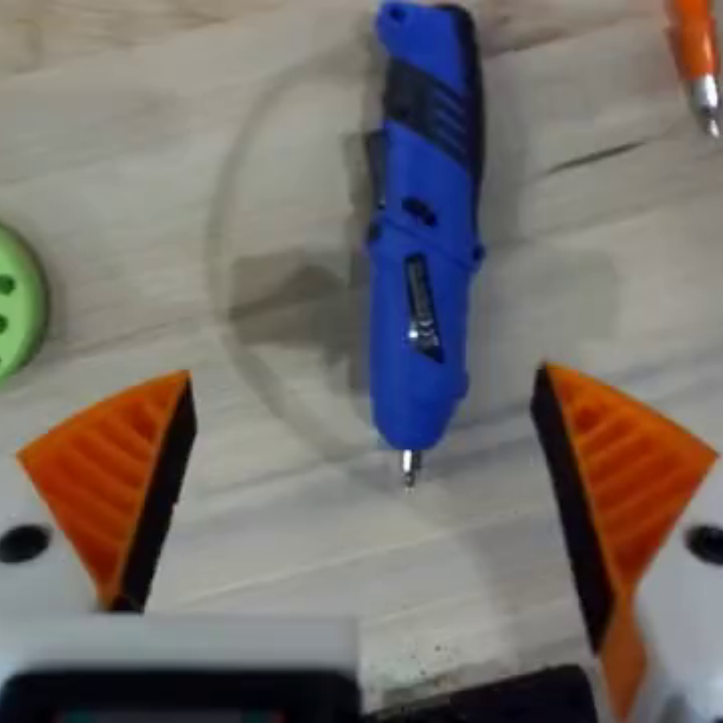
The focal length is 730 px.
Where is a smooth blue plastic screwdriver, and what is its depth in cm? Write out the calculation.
Pixel: (420, 239)
Opposite edges: (366, 244), (480, 244)
Apparent size = 480 - 366 = 114 px
Actual size ≈ 5.3 cm
Distance from the camera = focal length × actual size / apparent size = 730 × 5.3 / 114 = 33.9 cm
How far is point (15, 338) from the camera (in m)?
0.355
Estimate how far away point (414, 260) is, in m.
0.329
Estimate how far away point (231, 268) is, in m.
0.371
